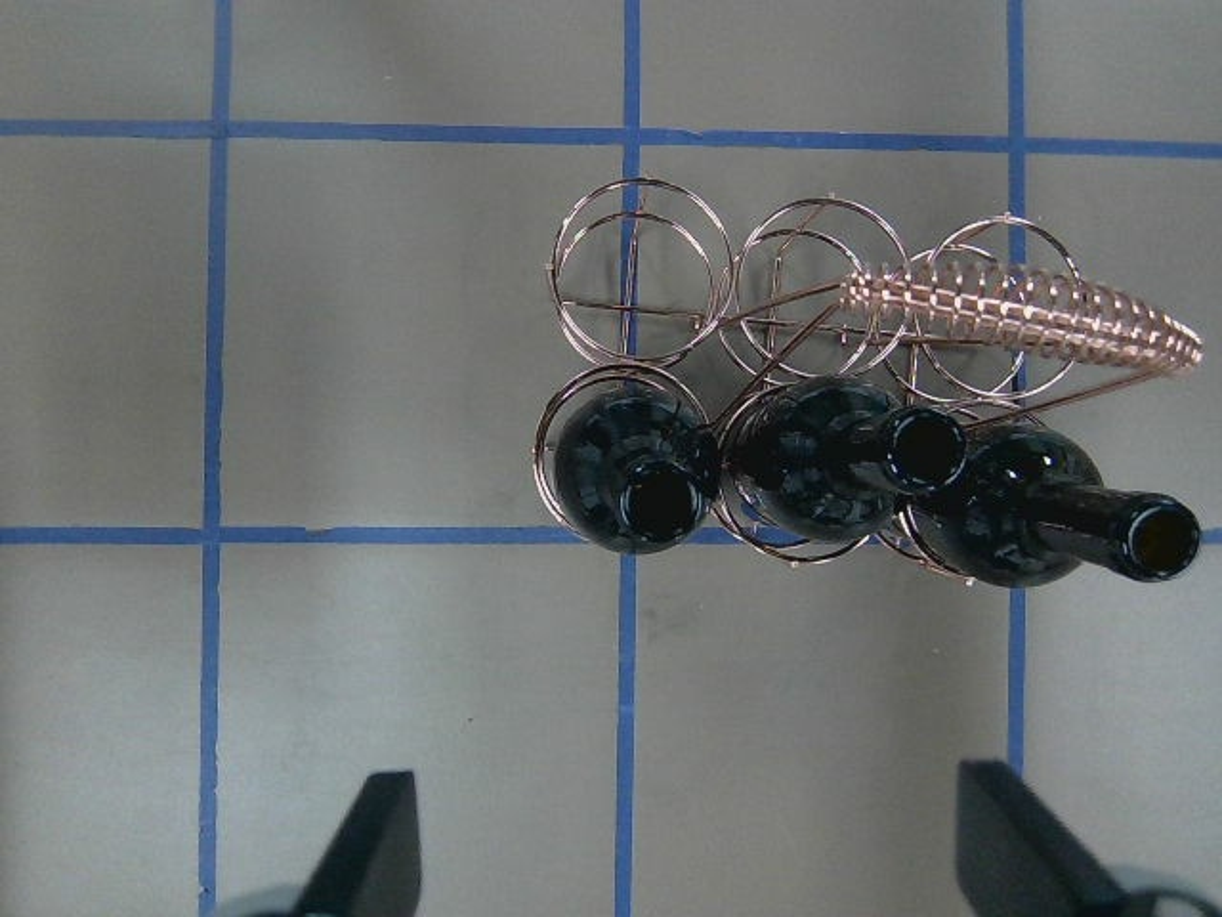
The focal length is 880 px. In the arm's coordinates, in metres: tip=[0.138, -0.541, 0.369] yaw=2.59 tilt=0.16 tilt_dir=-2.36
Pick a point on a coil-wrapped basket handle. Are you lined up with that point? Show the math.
Coil-wrapped basket handle: at (1012, 316)
Going straight down, the gripper lands at: (615, 592)
Error right in the image ≈ 0.085 m
Error up in the image ≈ 0.095 m
Image right, in the arm's axes = (cos(yaw), sin(yaw)) = (cos(2.59), sin(2.59)) = (-0.852, 0.524)
Image up, in the arm's axes = (-sin(yaw), cos(yaw)) = (-0.524, -0.852)
Move = error right * image right + error up * image up = 0.085 * (-0.852, 0.524) + 0.095 * (-0.524, -0.852) = (-0.122, -0.036) m
Goal = tip + move = (0.138, -0.541) + (-0.122, -0.036) = (0.016, -0.577) m
Distance to move = sqrt((-0.122)^2 + (-0.036)^2) = 0.127 m
Lined up (within 0.02 m)? 0.127 >= 0.02, so no
